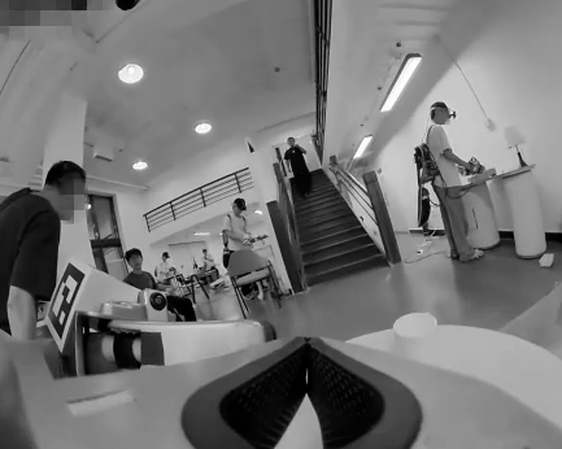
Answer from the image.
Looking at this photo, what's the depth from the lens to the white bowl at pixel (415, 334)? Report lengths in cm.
25
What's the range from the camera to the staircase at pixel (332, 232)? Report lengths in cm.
335
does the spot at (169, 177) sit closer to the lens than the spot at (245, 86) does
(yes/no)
no
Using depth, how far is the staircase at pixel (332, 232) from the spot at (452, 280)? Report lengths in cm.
221
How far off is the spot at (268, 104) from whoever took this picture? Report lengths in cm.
626
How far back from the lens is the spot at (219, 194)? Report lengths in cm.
693
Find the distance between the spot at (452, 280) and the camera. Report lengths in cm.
123
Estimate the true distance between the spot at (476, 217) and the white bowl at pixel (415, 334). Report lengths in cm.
220
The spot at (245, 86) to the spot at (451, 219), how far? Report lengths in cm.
644
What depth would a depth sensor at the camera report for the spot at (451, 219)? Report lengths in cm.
155
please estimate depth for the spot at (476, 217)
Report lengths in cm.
147
